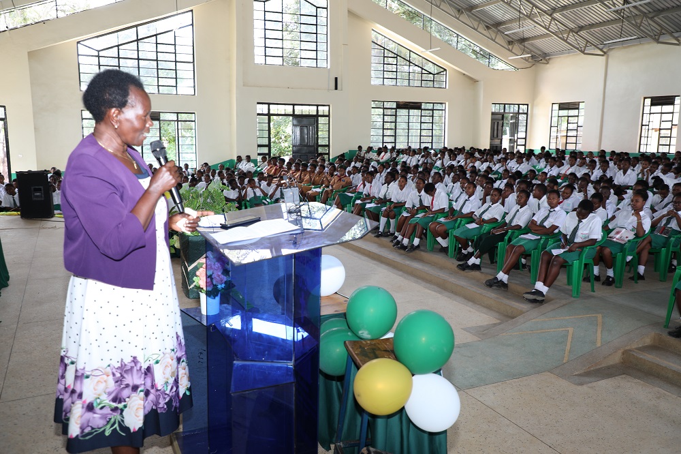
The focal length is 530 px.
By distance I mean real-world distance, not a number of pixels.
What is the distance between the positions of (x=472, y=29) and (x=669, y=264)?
49.2 feet

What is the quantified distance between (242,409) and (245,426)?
0.07 m

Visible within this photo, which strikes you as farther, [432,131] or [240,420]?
[432,131]

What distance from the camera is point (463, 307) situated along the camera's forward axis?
4.97 m

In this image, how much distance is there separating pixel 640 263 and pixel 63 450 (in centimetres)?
529

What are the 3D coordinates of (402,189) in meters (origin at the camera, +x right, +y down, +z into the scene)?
(0.95, -0.57, 8.16)

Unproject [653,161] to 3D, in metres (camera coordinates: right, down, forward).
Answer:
(6.00, -1.25, 10.19)

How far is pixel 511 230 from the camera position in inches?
231

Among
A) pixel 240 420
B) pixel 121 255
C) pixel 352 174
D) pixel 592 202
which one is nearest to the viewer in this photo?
pixel 121 255

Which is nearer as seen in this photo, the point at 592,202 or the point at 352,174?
the point at 592,202

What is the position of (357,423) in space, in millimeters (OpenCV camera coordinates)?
(75, 849, 2295)

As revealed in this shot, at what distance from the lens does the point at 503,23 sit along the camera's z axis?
18109mm

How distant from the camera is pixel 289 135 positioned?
698 inches

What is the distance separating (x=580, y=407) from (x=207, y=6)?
1640 cm

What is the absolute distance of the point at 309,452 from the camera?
6.58 ft

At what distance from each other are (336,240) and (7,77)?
15.0 m

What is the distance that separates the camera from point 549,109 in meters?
19.6

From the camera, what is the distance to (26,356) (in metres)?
3.40

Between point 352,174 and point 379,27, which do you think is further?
point 379,27

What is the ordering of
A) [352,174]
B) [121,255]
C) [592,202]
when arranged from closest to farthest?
[121,255]
[592,202]
[352,174]

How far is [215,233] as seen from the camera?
69.9 inches

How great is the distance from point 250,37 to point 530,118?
36.0ft

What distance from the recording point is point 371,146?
1881 centimetres
